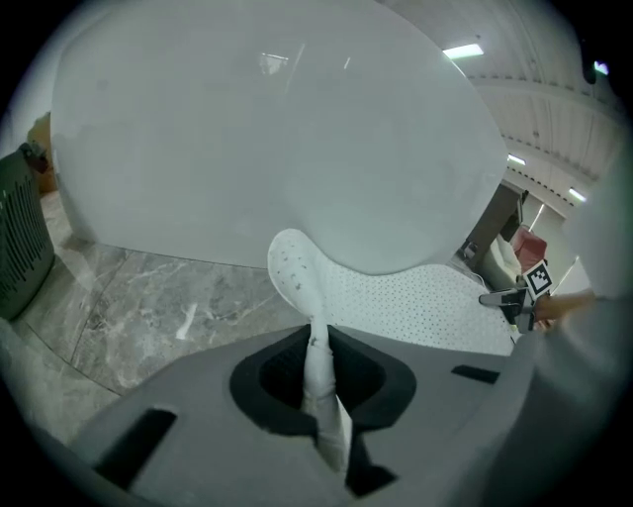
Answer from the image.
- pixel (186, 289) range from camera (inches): 8.8
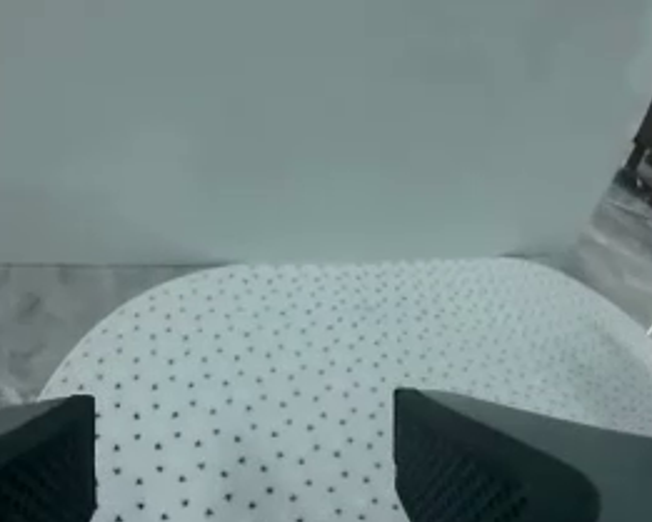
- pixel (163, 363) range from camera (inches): 9.2
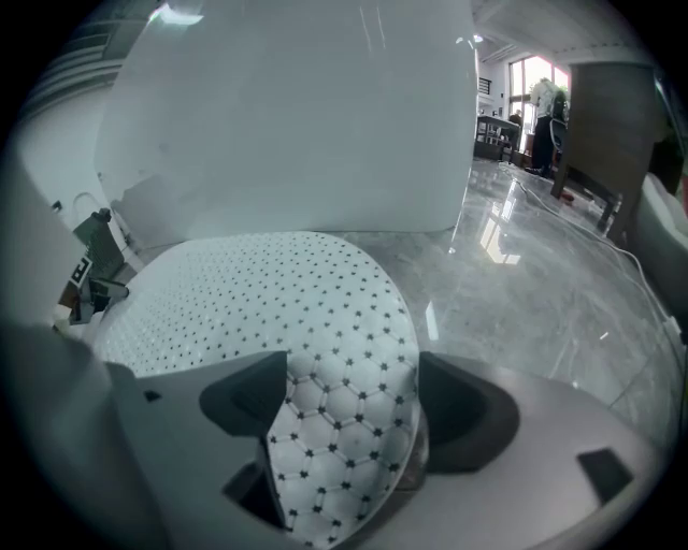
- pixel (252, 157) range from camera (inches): 7.8
